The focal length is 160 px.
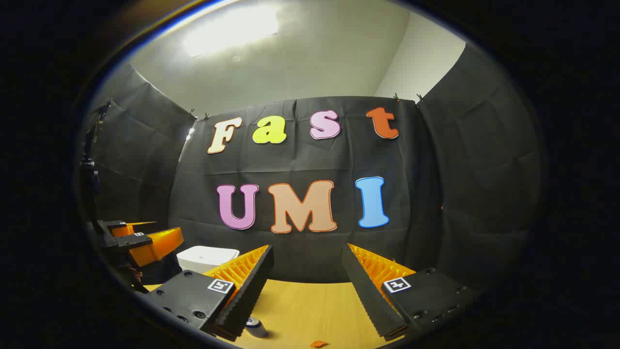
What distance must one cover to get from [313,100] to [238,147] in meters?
0.674

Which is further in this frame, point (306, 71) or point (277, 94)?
point (277, 94)

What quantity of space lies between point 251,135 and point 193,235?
881 mm

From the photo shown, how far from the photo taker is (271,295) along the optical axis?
570mm

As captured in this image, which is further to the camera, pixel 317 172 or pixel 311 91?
pixel 311 91

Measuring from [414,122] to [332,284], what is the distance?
4.318ft

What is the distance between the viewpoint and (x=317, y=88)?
218.9cm

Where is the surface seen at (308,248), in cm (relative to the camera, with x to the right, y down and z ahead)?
(1.1, 33.3, 75.2)

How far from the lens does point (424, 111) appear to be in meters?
0.871

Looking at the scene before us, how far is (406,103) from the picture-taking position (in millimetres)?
949

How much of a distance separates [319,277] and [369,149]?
84.0 cm

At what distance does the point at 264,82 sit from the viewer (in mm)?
1797

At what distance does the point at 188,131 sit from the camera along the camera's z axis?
112.1cm

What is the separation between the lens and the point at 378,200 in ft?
2.454

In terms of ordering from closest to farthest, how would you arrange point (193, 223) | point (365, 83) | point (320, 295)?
1. point (320, 295)
2. point (193, 223)
3. point (365, 83)

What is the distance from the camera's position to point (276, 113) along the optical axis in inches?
40.88

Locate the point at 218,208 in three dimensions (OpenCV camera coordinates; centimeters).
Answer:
(-53.6, 12.9, 87.0)

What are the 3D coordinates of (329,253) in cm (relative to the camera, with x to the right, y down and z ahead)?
(11.7, 35.6, 72.8)

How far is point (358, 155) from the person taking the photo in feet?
2.744

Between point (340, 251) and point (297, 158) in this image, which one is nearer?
point (340, 251)

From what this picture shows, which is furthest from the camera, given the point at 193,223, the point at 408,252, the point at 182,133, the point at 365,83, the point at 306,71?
the point at 365,83

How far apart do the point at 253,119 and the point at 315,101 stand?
1.614 feet

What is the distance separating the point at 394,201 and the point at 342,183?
0.972ft
